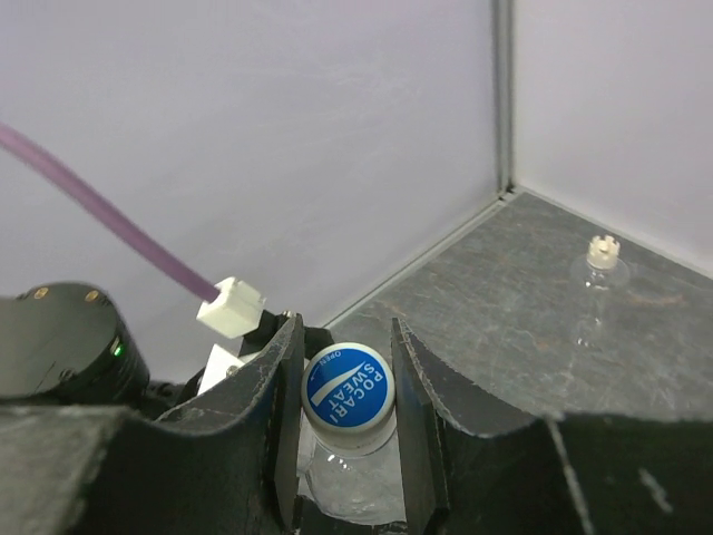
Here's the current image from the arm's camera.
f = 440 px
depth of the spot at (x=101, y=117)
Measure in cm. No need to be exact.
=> 48
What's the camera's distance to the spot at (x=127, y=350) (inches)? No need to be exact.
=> 7
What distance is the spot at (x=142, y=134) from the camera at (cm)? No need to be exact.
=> 52
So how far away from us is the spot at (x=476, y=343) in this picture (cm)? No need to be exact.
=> 68
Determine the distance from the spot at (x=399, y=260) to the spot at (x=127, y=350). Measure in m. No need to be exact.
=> 0.73
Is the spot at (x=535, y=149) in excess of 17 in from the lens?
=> yes
